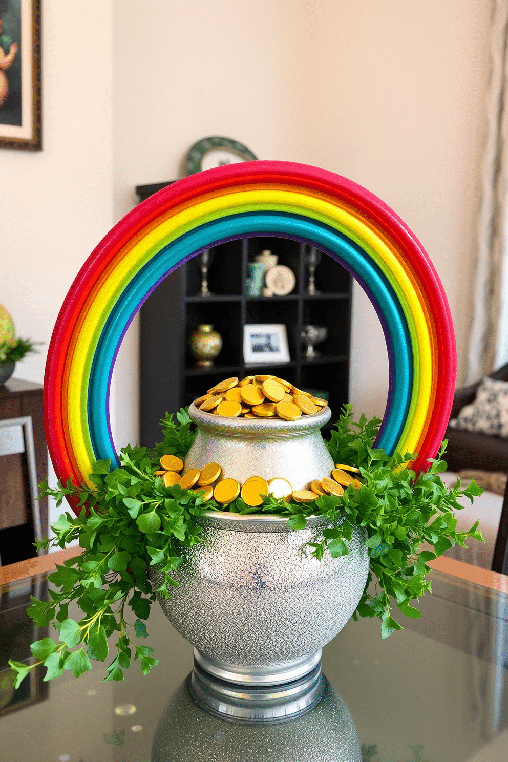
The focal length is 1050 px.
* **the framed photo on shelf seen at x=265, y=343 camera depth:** 489.7 centimeters
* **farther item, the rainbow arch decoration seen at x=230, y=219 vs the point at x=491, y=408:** The point at x=491, y=408
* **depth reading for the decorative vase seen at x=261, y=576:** 111.8 centimeters
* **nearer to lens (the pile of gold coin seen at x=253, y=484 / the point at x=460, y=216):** The pile of gold coin seen at x=253, y=484
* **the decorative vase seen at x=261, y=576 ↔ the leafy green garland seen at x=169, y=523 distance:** 11.3 centimeters
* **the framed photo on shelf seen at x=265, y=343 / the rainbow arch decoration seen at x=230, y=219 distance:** 364.6 centimeters
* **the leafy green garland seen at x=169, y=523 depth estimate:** 110.8 centimeters
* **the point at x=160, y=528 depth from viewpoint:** 113.0 centimeters
